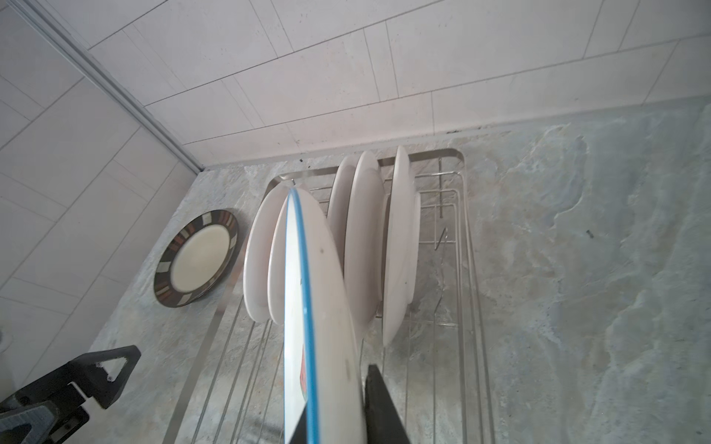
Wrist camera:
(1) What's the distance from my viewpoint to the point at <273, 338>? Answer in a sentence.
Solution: The point at <273, 338> has a depth from the camera of 40.5 centimetres.
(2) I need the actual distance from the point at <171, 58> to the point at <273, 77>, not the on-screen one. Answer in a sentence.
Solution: In the real scene, the point at <171, 58> and the point at <273, 77> are separated by 22.9 centimetres, point to point.
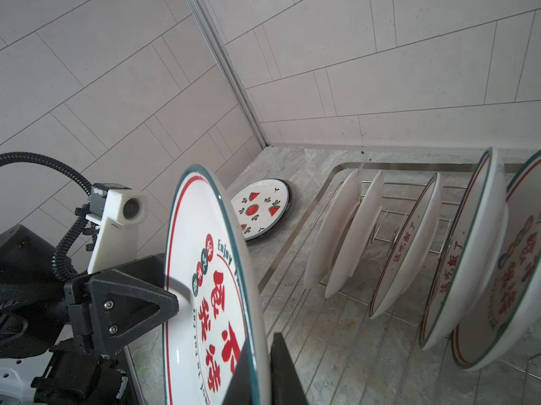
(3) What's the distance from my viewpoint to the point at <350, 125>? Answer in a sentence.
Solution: The point at <350, 125> has a depth from the camera of 64.3 centimetres.
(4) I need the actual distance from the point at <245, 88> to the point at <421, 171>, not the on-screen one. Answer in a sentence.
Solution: In the real scene, the point at <245, 88> and the point at <421, 171> are separated by 60.0 centimetres, point to point.
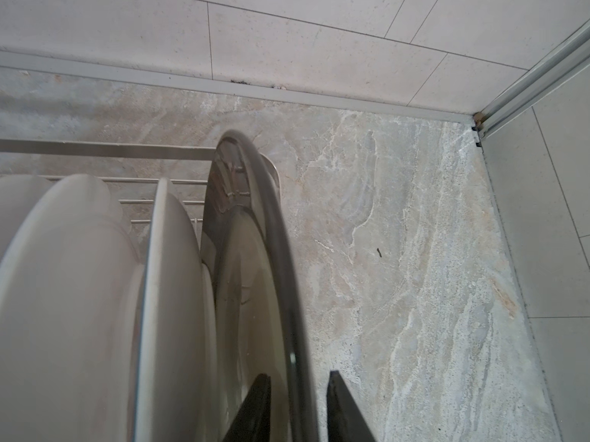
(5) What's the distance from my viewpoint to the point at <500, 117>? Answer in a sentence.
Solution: The point at <500, 117> has a depth from the camera of 44.2 centimetres.
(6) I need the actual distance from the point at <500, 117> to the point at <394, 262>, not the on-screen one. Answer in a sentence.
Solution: In the real scene, the point at <500, 117> and the point at <394, 262> are separated by 32.0 centimetres, point to point.
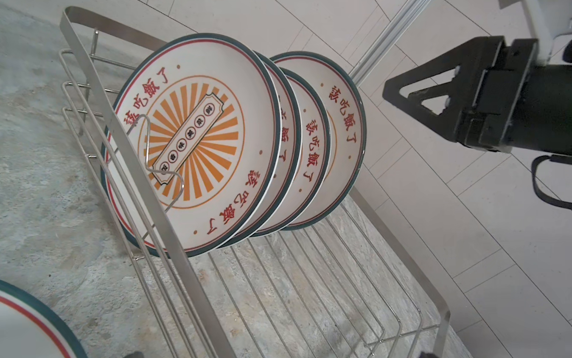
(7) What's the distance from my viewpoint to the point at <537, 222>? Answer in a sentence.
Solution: The point at <537, 222> has a depth from the camera of 59.5 centimetres.
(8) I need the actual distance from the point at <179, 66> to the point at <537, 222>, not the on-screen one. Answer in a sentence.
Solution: In the real scene, the point at <179, 66> and the point at <537, 222> are separated by 72.4 centimetres, point to point.
